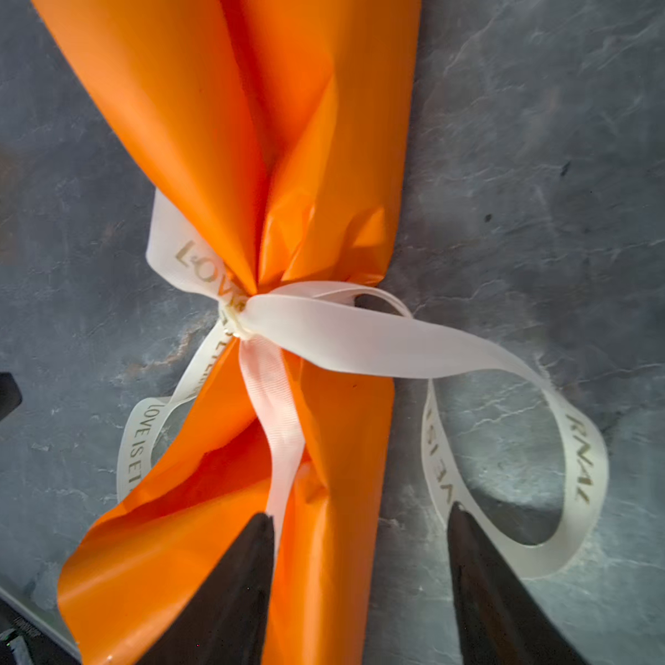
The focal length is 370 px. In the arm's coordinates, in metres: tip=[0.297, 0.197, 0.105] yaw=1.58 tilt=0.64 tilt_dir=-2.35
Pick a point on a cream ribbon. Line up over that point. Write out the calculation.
Cream ribbon: pixel (264, 322)
Spot straight below the gripper: (447, 428)
Gap right in the picture ≈ -0.048 m
Gap up in the picture ≈ 0.048 m
Picture right, in the arm's axes = (cos(yaw), sin(yaw)) = (cos(1.58), sin(1.58)) = (-0.009, 1.000)
Picture up, in the arm's axes = (-sin(yaw), cos(yaw)) = (-1.000, -0.009)
Move = gap right · picture right + gap up · picture up = -0.048 · (-0.009, 1.000) + 0.048 · (-1.000, -0.009) = (-0.048, -0.048) m
Target = tip + move = (0.297, 0.197) + (-0.048, -0.048) = (0.249, 0.149) m
Distance to move = √((-0.048)² + (-0.048)²) = 0.068 m
Lined up before the move (within 0.02 m)? 0.068 ≥ 0.02, so no
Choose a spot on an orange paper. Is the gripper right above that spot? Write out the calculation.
Orange paper: pixel (308, 183)
Spot straight below the gripper: (447, 428)
Gap right in the picture ≈ -0.034 m
Gap up in the picture ≈ 0.094 m
Picture right, in the arm's axes = (cos(yaw), sin(yaw)) = (cos(1.58), sin(1.58)) = (-0.009, 1.000)
Picture up, in the arm's axes = (-sin(yaw), cos(yaw)) = (-1.000, -0.009)
Move = gap right · picture right + gap up · picture up = -0.034 · (-0.009, 1.000) + 0.094 · (-1.000, -0.009) = (-0.094, -0.035) m
Target = tip + move = (0.297, 0.197) + (-0.094, -0.035) = (0.203, 0.162) m
Distance to move = √((-0.094)² + (-0.035)²) = 0.100 m
Lined up (within 0.02 m)? 0.100 ≥ 0.02, so no
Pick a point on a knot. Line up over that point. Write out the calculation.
Knot: pixel (227, 312)
Spot straight below the gripper: (447, 428)
Gap right in the picture ≈ -0.074 m
Gap up in the picture ≈ 0.052 m
Picture right, in the arm's axes = (cos(yaw), sin(yaw)) = (cos(1.58), sin(1.58)) = (-0.009, 1.000)
Picture up, in the arm's axes = (-sin(yaw), cos(yaw)) = (-1.000, -0.009)
Move = gap right · picture right + gap up · picture up = -0.074 · (-0.009, 1.000) + 0.052 · (-1.000, -0.009) = (-0.051, -0.074) m
Target = tip + move = (0.297, 0.197) + (-0.051, -0.074) = (0.246, 0.123) m
Distance to move = √((-0.051)² + (-0.074)²) = 0.090 m
Lined up before the move (within 0.02 m)? 0.090 ≥ 0.02, so no
